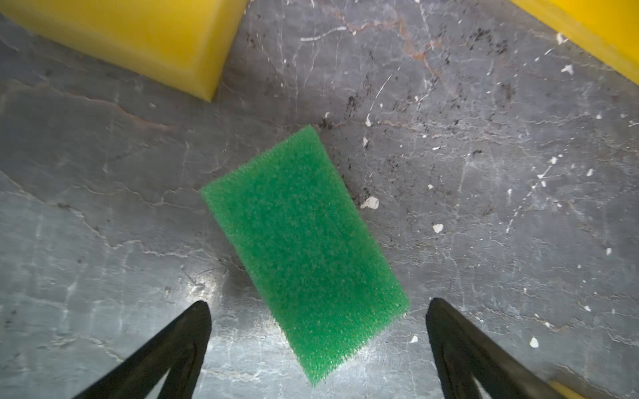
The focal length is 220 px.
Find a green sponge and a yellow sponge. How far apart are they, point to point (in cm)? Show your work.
Green sponge: pixel (283, 208), depth ≈ 12.1 cm
Yellow sponge: pixel (169, 39), depth ≈ 10.6 cm
Gap in the image plane ≈ 9.2 cm
Depth gap = 12.1 − 10.6 = 1.5 cm
Straight-line distance = √(gap in the image plane² + depth gap²) = √(9.2² + 1.5²) = 9.3 cm
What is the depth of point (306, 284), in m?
0.121
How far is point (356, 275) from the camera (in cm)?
12.6
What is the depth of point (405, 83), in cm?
15.6
